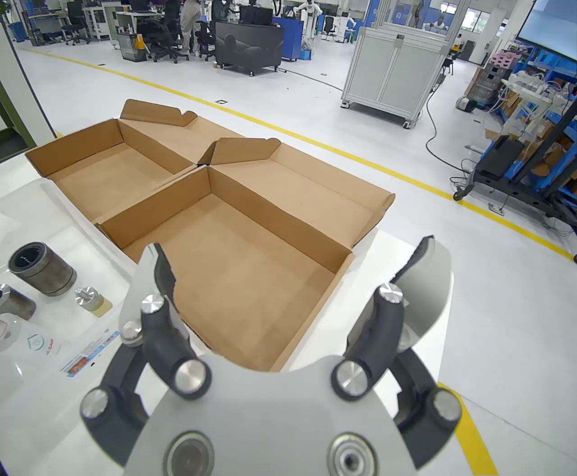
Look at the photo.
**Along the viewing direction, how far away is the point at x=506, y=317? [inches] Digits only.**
39

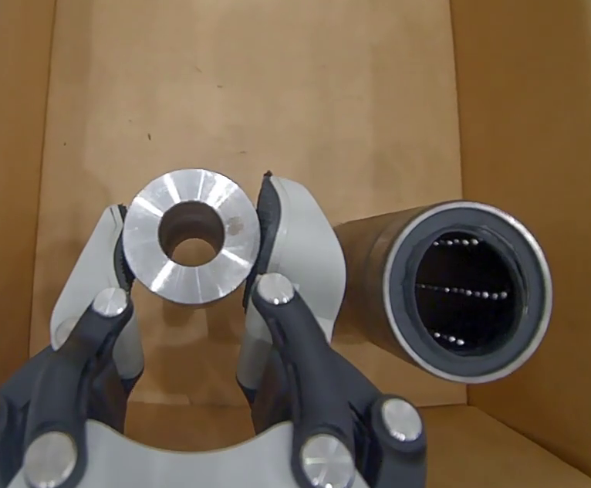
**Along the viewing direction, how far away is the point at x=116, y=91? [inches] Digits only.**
6

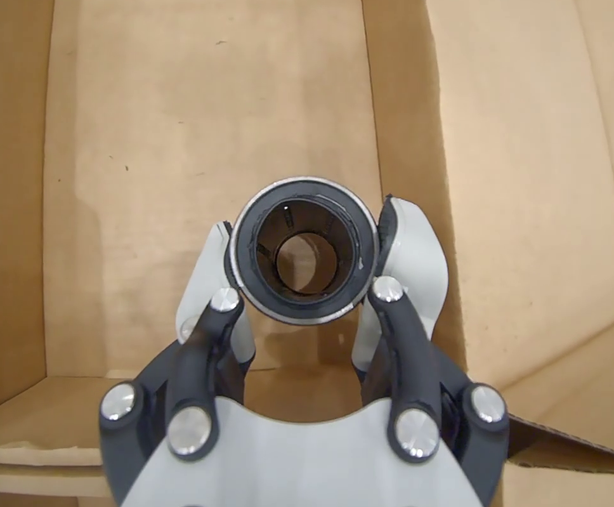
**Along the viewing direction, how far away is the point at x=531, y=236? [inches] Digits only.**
6

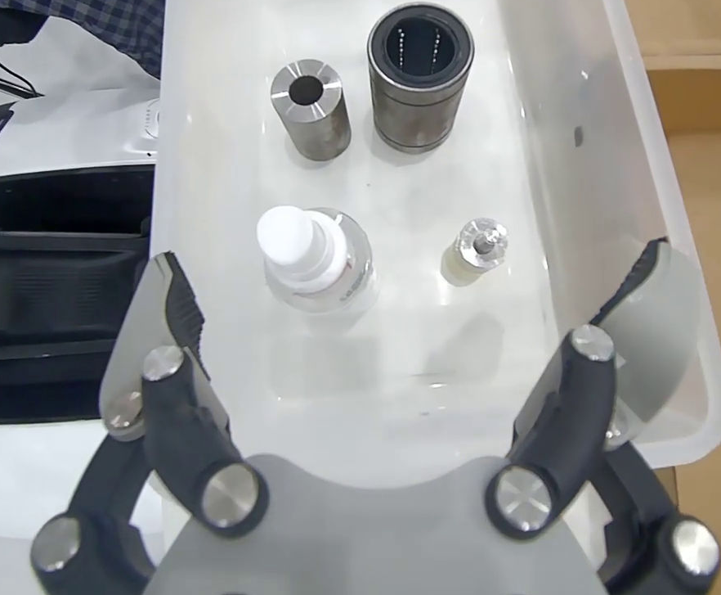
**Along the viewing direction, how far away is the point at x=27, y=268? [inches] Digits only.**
22

